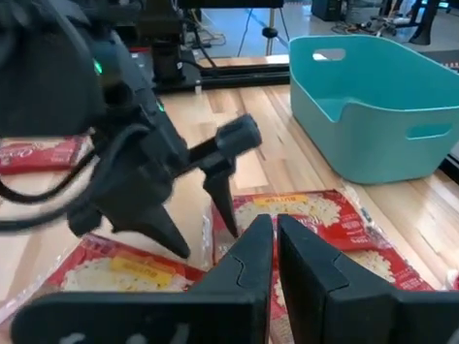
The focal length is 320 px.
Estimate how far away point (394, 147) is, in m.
0.367
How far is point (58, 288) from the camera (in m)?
0.268
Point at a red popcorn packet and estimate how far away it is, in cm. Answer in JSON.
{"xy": [23, 155], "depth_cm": 41.9}
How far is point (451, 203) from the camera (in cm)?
39.6
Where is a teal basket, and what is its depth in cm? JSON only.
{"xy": [388, 129], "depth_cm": 34.7}
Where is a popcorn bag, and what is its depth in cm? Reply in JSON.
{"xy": [106, 266], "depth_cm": 28.5}
